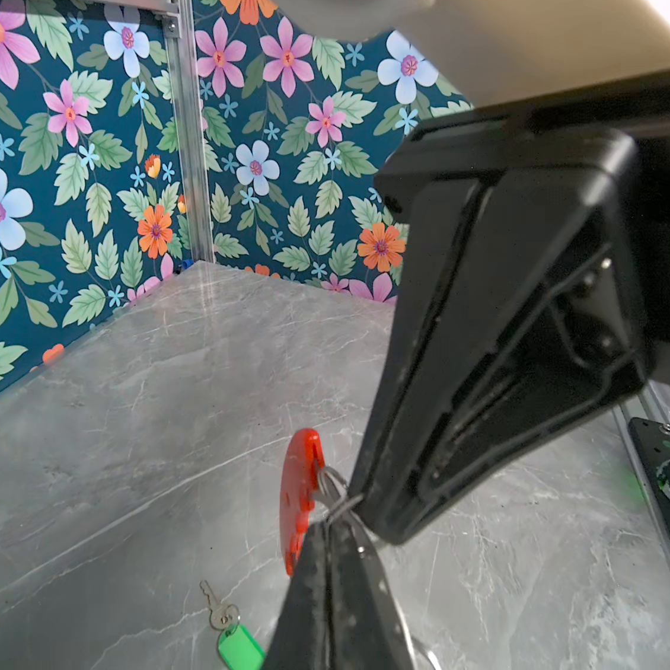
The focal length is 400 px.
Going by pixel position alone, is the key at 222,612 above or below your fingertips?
below
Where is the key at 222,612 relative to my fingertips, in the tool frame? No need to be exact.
left 8 cm, down 24 cm, forward 12 cm
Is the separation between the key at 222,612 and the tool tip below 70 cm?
yes
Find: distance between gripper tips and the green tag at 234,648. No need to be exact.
~27 cm
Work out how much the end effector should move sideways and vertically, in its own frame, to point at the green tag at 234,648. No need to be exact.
left 7 cm, down 24 cm
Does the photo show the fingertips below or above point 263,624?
above
